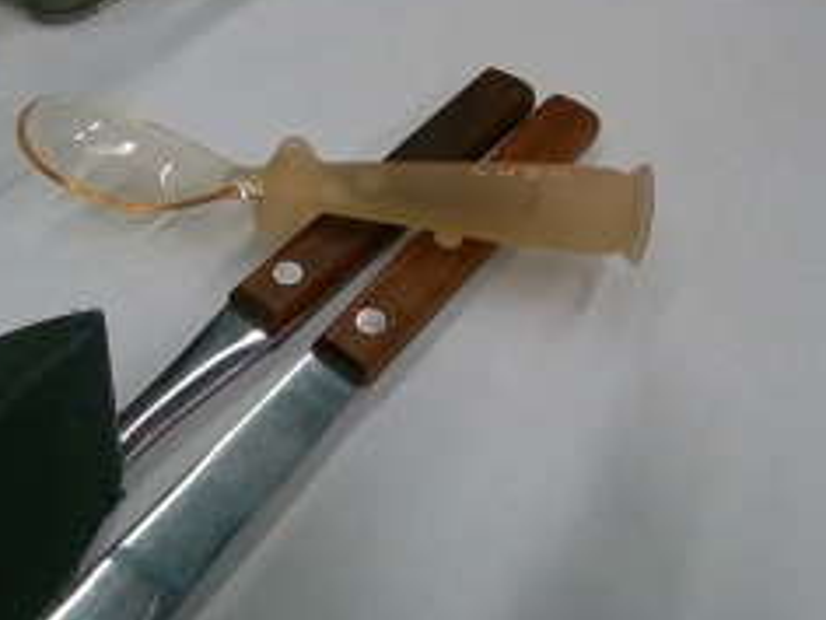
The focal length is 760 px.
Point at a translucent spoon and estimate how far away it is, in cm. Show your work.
Pixel: (547, 208)
Endpoints: (23, 147), (648, 222)
Size in the image = sqrt((648 - 23)**2 + (222 - 147)**2) = 629 px
True size ~ 12.4 cm
Distance = focal length * true size / size in the image = 760 * 12.4 / 629 = 15.0 cm
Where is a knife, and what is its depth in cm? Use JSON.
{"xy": [127, 593], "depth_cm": 11.8}
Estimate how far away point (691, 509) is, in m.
0.138
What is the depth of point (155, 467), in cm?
13.2
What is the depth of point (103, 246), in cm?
16.3
